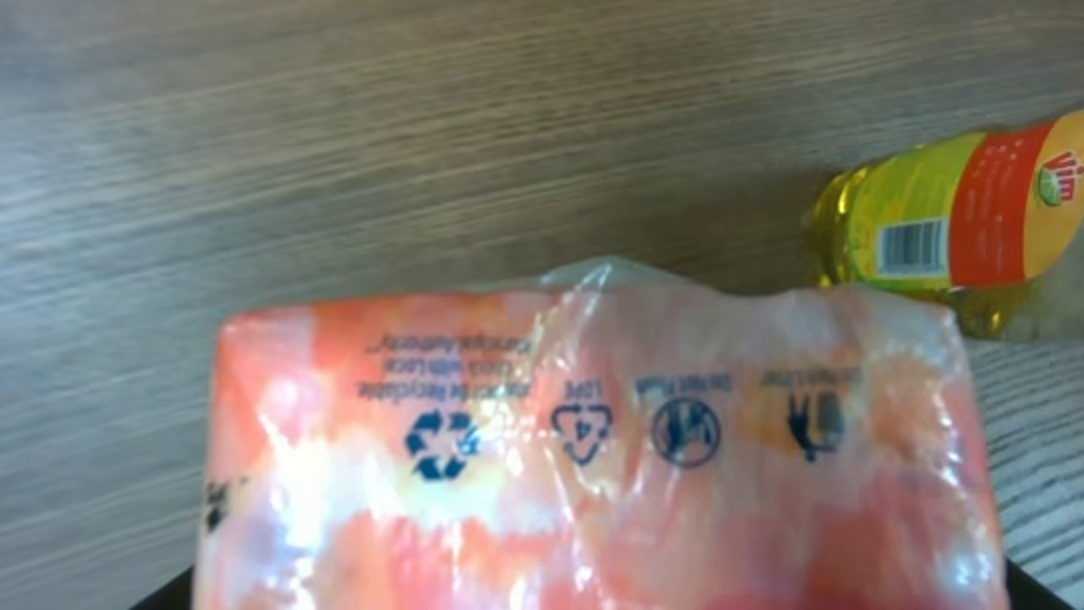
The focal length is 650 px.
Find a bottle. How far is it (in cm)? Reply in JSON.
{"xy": [1053, 227], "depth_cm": 14.3}
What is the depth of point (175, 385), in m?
0.208
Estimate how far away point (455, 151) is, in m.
0.228
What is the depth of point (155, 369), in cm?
20.7
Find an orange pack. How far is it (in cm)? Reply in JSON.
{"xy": [617, 447], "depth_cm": 5.7}
